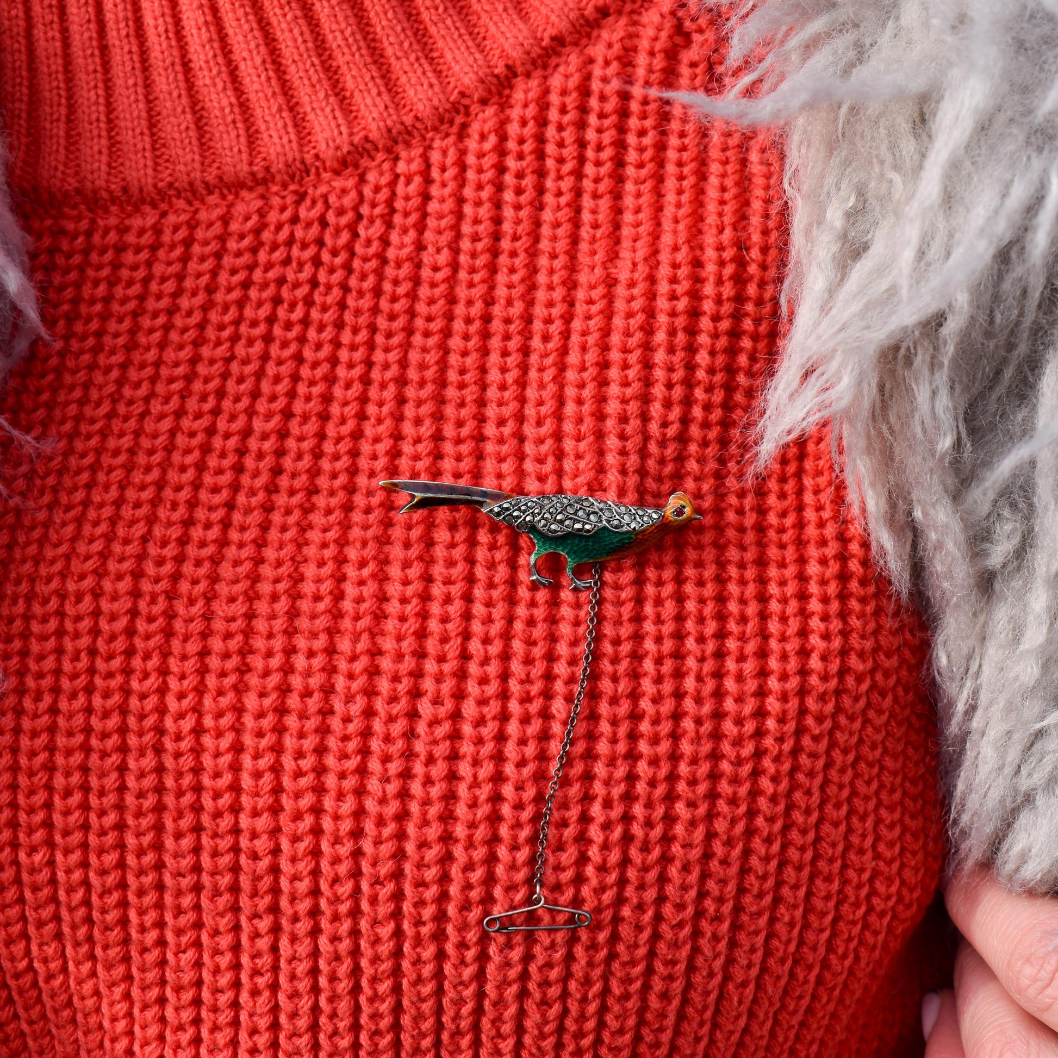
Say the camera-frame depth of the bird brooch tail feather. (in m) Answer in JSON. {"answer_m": 0.251}
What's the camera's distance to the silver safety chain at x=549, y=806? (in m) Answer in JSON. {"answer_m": 0.251}
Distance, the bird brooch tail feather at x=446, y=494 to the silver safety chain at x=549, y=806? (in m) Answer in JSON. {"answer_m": 0.057}
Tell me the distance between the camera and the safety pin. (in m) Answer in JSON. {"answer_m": 0.252}
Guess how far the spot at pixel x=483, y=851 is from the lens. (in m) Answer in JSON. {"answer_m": 0.251}
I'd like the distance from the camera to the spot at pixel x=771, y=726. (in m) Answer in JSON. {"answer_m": 0.253}
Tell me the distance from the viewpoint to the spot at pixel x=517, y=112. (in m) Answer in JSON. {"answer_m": 0.268}
